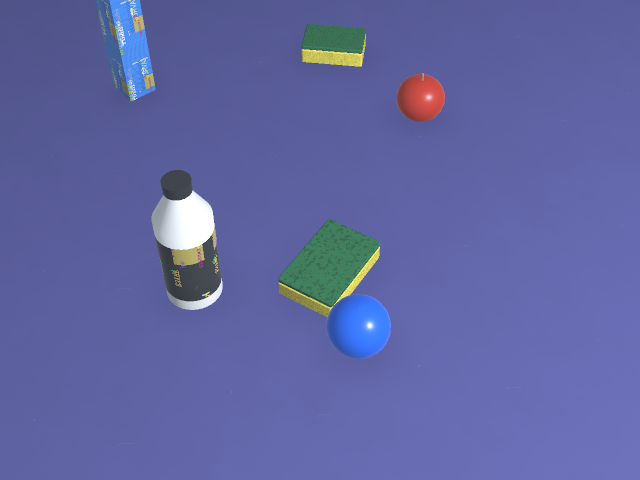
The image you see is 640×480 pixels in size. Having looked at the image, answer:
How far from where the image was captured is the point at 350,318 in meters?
0.864

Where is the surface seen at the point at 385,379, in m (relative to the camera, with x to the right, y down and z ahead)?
(0.067, 0.143, 0.890)

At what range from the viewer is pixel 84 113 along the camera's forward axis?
1.177 meters

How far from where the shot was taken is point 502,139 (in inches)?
44.83

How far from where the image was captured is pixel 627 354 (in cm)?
91.0

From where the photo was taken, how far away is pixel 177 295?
36.90 inches

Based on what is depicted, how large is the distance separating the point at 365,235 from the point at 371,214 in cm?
6.5

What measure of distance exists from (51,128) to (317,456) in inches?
23.59

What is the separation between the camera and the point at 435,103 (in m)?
1.125

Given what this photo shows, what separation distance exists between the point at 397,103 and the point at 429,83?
5.0 centimetres

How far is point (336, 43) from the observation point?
48.56 inches

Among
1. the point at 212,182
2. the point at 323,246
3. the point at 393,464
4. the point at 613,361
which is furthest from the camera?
the point at 212,182

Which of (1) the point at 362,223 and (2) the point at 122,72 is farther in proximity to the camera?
(2) the point at 122,72

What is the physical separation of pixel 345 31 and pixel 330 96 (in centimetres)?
11.8

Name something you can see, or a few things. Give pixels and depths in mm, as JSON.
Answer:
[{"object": "ball", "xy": [358, 326], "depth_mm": 861}, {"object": "sponge", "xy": [329, 267], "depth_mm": 957}]

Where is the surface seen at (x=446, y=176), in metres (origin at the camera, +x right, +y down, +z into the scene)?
(0.159, -0.080, 1.092)

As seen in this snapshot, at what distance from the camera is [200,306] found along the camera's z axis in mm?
949

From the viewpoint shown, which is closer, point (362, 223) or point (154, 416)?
point (154, 416)
